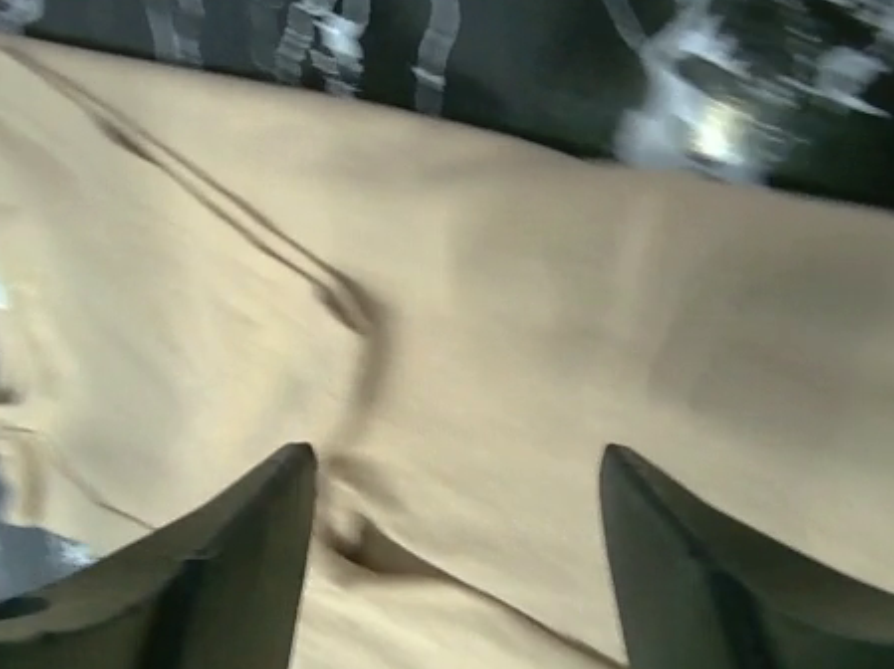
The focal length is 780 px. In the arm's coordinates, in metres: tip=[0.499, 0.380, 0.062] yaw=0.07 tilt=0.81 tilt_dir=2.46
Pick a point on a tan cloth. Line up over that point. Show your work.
Tan cloth: pixel (245, 267)
Spot straight below the gripper: (565, 395)
Error right in the image ≈ -0.107 m
Error up in the image ≈ 0.016 m
Image right, in the arm's axes = (cos(yaw), sin(yaw)) = (cos(0.07), sin(0.07)) = (0.998, 0.070)
Image up, in the arm's axes = (-sin(yaw), cos(yaw)) = (-0.070, 0.998)
Move = error right × image right + error up × image up = -0.107 × (0.998, 0.070) + 0.016 × (-0.070, 0.998) = (-0.108, 0.008) m
Goal = tip + move = (0.499, 0.380) + (-0.108, 0.008) = (0.391, 0.388) m
Distance to move = √((-0.108)² + 0.008²) = 0.108 m
Already lined up (within 0.02 m)? 0.108 ≥ 0.02, so no
